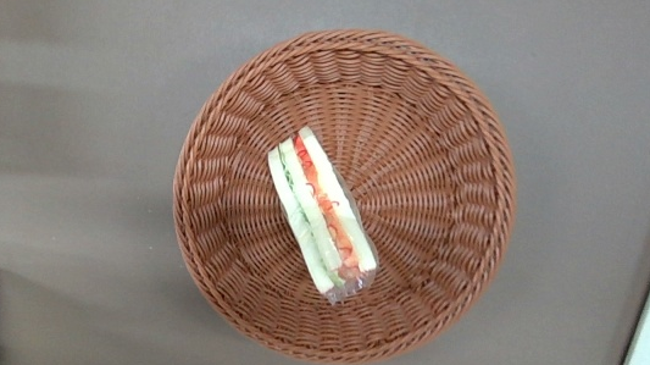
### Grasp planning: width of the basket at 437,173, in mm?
291 millimetres

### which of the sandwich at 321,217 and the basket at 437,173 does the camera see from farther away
the basket

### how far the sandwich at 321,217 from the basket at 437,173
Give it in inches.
5.5 inches

